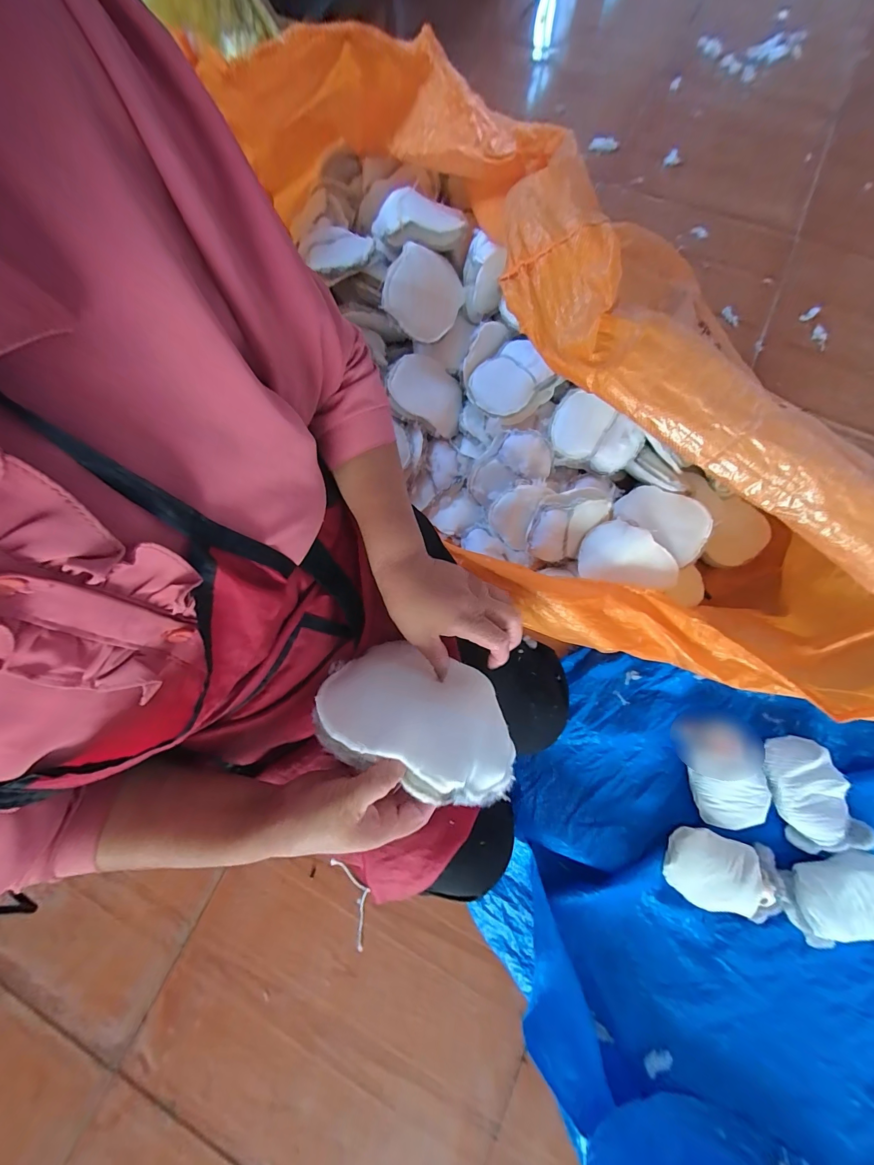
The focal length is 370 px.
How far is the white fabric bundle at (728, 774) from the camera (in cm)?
68.9
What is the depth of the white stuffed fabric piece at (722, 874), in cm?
65.1
